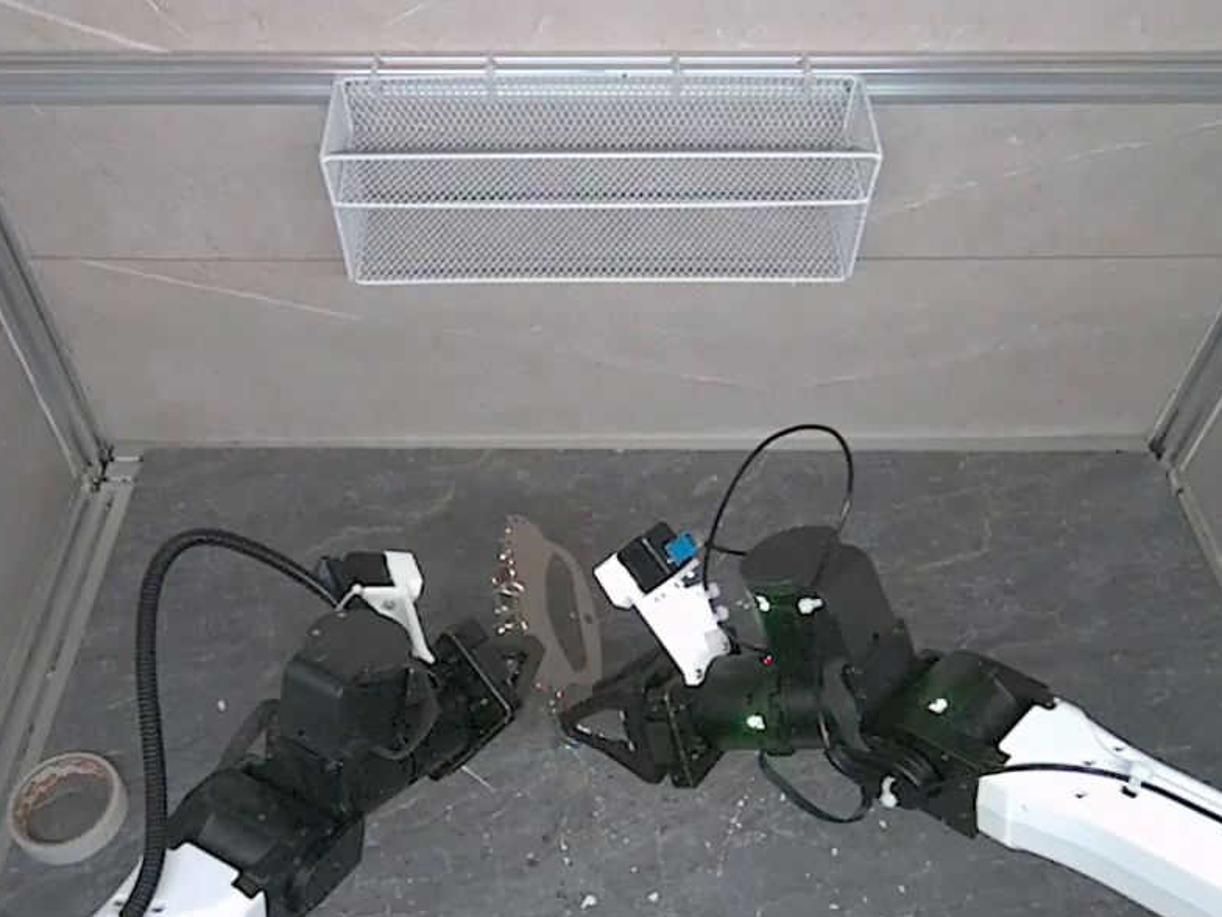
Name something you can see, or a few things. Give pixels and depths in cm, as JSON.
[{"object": "white wire mesh basket", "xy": [716, 191], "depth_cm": 89.7}]
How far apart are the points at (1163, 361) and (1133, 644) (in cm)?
31.3
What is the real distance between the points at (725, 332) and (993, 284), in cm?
26.1
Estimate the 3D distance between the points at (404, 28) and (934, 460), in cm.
68.9
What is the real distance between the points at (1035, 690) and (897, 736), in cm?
7.3
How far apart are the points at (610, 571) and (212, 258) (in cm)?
61.9
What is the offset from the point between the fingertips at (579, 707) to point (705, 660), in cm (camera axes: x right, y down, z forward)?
7.6, -3.8, -6.9
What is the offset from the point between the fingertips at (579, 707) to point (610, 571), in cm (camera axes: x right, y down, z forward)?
1.9, -9.1, -6.9
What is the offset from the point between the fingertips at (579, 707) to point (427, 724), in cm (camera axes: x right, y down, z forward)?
-8.2, -0.8, -12.5
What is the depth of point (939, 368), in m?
1.189
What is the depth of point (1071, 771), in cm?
52.7
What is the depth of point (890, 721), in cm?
57.1
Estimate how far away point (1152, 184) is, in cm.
102.8
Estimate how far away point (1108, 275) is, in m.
1.102
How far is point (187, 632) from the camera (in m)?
1.082
